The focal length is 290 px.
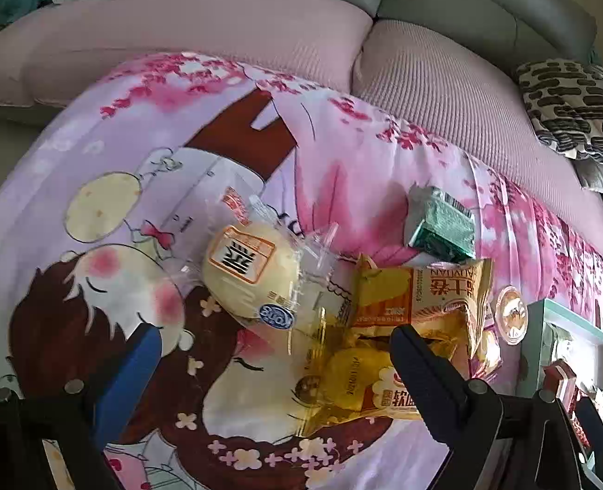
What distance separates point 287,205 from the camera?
0.21 metres

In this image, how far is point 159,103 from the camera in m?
0.23

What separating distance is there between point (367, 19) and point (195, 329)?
83.5 cm

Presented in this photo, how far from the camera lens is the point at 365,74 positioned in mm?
387

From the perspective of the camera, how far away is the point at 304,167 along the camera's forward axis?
229 mm

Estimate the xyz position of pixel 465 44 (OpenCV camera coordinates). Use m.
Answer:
(0.492, -0.571, 0.570)

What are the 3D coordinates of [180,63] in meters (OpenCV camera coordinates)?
(-0.141, -0.224, 0.274)

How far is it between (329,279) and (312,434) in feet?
0.35

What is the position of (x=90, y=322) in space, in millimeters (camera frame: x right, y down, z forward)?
(-136, 51, 144)

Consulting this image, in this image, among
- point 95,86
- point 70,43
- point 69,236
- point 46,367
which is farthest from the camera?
point 70,43

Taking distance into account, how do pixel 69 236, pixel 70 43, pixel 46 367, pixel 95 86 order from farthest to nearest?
pixel 70 43 > pixel 95 86 > pixel 69 236 > pixel 46 367

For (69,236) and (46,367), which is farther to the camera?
(69,236)

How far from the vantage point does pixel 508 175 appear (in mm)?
327

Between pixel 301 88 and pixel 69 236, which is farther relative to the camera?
pixel 301 88

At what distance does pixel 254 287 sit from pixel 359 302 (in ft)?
0.23

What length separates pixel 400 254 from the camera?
8.64 inches

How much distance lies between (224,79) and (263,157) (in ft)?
0.43

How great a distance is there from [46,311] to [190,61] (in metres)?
0.32

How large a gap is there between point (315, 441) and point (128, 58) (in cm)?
54.7

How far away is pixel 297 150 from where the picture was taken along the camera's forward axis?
0.24 metres

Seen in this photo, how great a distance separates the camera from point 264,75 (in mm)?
288

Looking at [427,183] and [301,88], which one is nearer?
[427,183]

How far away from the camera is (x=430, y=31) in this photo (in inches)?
22.03
